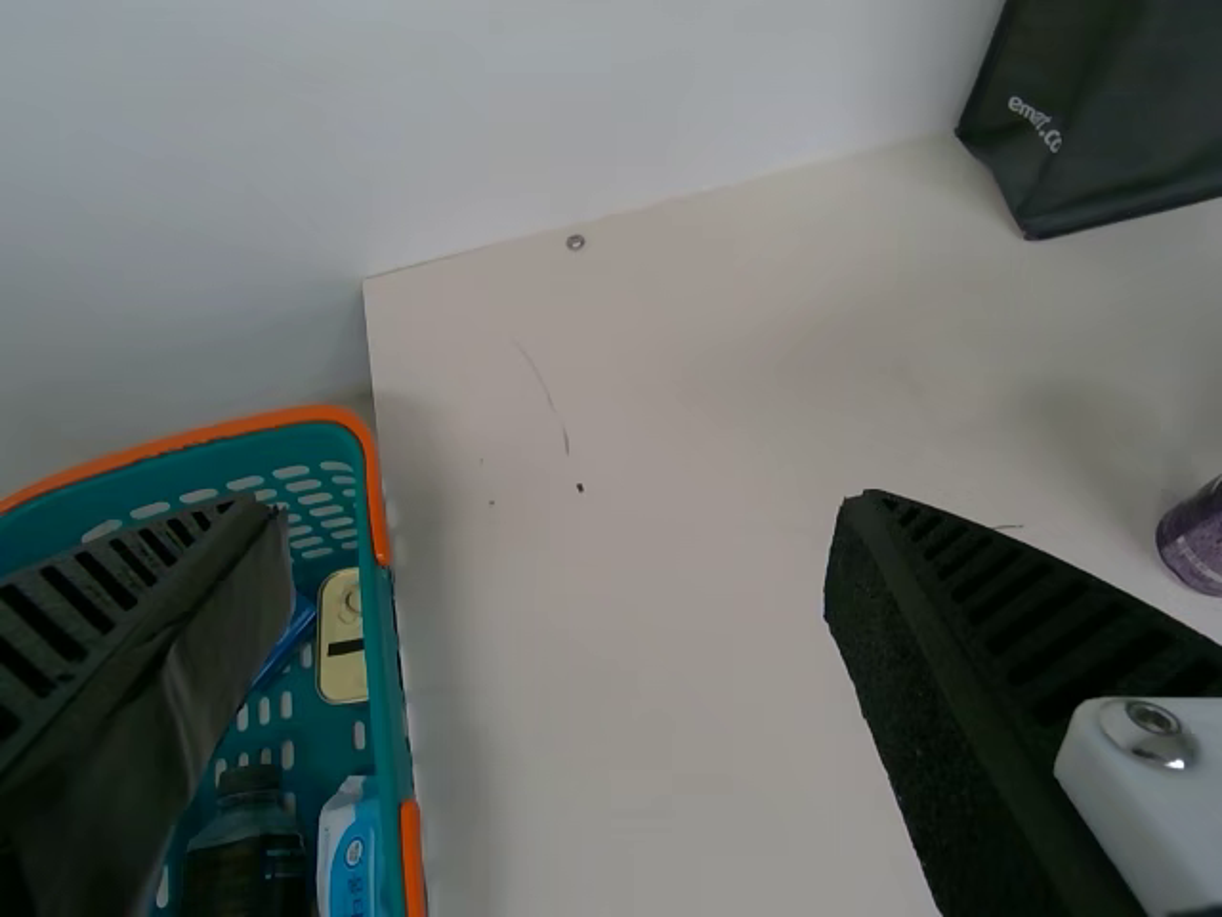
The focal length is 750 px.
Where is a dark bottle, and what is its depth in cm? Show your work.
Position in the image: (247, 841)
Opposite edges: (191, 839), (300, 839)
Apparent size = 300 − 191 = 109 px
Physical size ≈ 6.8 cm
Depth = focal length × physical size / apparent size = 750 × 6.8 / 109 = 46.8 cm
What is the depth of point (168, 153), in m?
0.45
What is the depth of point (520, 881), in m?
0.38
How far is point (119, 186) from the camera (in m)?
0.46
